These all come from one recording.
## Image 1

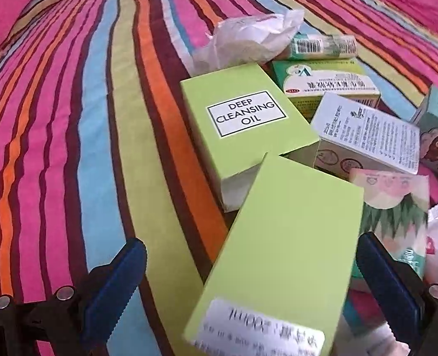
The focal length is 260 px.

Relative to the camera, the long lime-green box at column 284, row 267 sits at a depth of 3.2 inches.
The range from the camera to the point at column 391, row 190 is 4.8 inches.
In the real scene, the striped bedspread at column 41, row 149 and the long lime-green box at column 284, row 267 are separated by 9.2 inches, point to point.
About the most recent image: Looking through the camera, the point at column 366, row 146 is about 5.5 inches away.
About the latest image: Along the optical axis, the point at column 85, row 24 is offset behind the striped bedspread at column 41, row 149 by 6.7 inches.
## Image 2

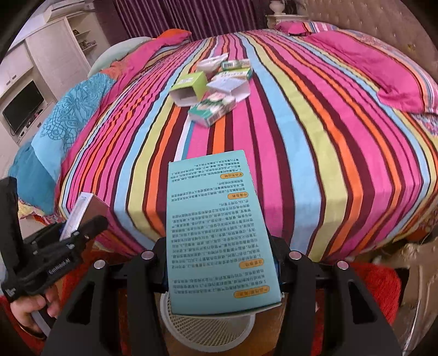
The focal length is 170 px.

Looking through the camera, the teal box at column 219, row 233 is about 2.8 inches away.
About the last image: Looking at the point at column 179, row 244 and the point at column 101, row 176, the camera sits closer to the point at column 179, row 244.
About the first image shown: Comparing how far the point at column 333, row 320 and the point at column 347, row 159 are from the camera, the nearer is the point at column 333, row 320.
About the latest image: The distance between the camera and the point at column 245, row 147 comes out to 8.6 inches.
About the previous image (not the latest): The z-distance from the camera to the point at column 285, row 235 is 3.5 inches.
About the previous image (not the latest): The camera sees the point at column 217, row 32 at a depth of 7.1 inches.
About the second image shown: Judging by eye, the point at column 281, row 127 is 8.9 inches from the camera.
